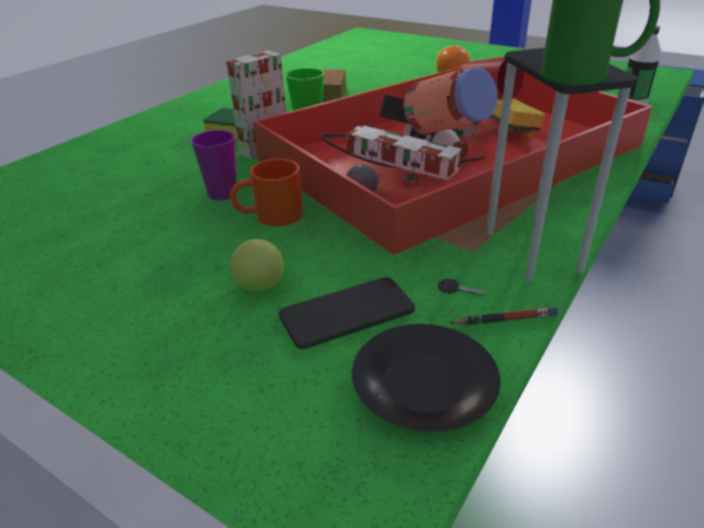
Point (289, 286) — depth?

74.5 centimetres

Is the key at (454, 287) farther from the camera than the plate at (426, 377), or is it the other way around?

The key

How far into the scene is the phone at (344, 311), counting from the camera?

68.7 centimetres

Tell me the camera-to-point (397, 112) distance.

103.0 centimetres

